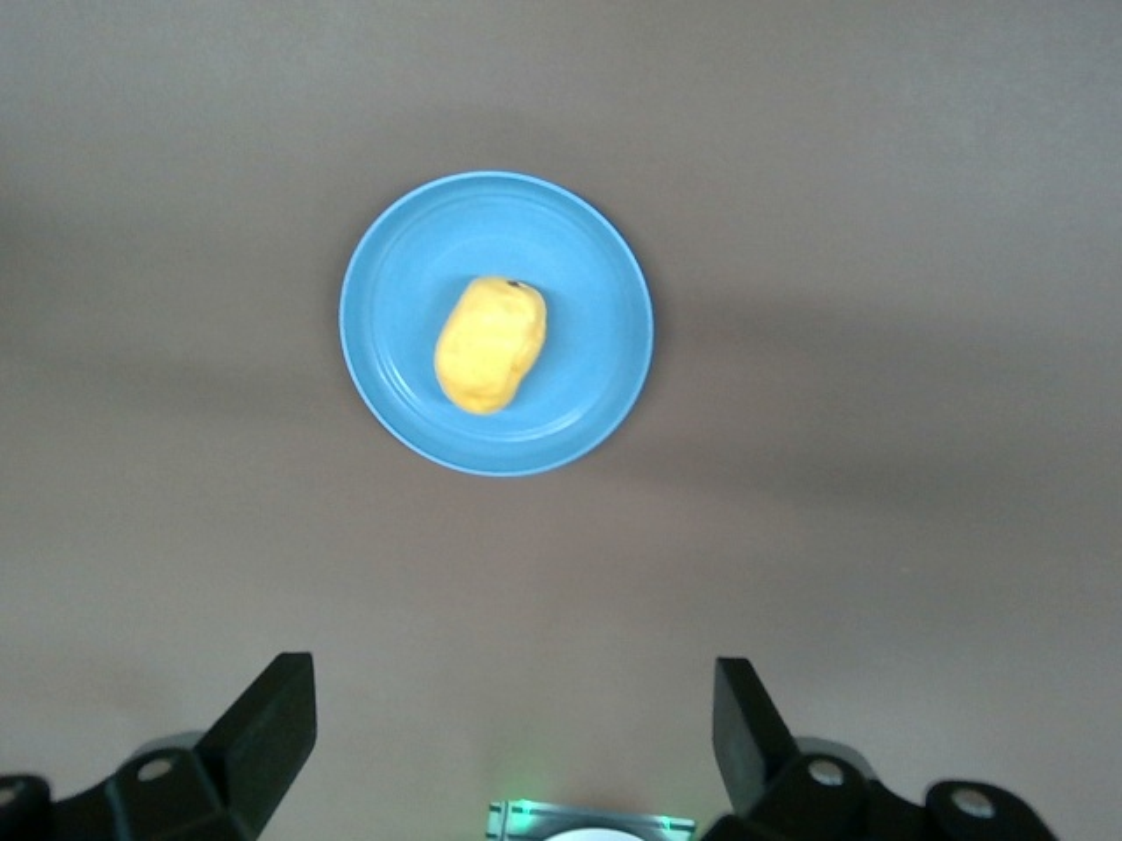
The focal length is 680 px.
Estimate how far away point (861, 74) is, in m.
0.392
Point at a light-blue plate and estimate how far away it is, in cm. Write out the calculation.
Position in the image: (465, 226)
Edge pixels: (340, 324), (653, 324)
Span in the image = 653 - 340 = 313 px
Actual span: about 19.8 cm
Depth = focal length * actual span / span in the image = 680 * 19.8 / 313 = 43.0 cm
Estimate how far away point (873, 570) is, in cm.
51.7
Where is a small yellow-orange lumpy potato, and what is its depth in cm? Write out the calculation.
Position in the image: (493, 337)
Edge pixels: (459, 405), (520, 282)
Span in the image = sqrt((520 - 459)^2 + (405 - 282)^2) = 137 px
Actual span: about 8.5 cm
Depth = focal length * actual span / span in the image = 680 * 8.5 / 137 = 42.2 cm
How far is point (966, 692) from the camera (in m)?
0.559
